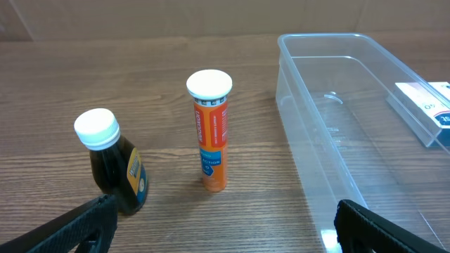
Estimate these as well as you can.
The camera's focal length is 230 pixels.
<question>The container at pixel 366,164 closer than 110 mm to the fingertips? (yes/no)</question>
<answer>No</answer>
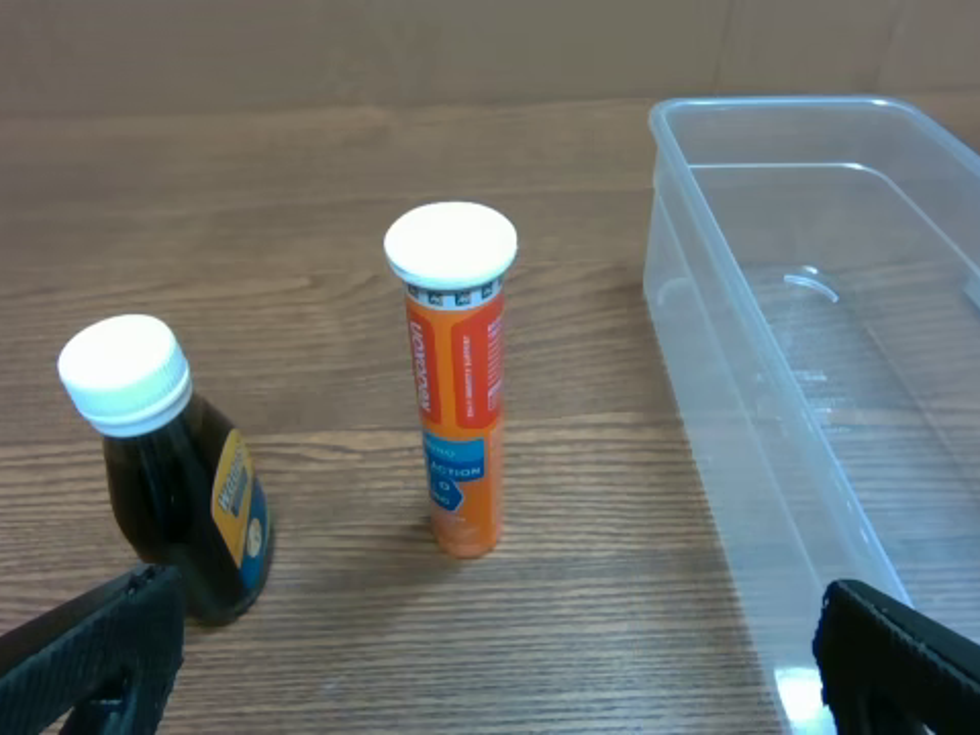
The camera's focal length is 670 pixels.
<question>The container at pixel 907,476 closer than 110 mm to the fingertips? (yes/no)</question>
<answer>No</answer>
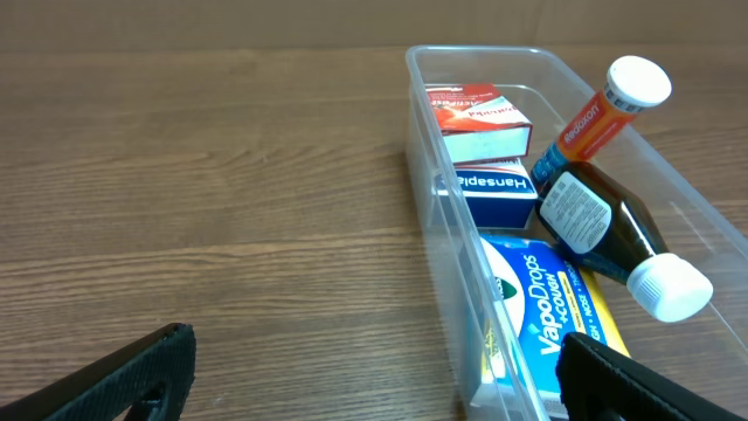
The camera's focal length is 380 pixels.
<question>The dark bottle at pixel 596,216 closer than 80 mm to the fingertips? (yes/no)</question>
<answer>No</answer>
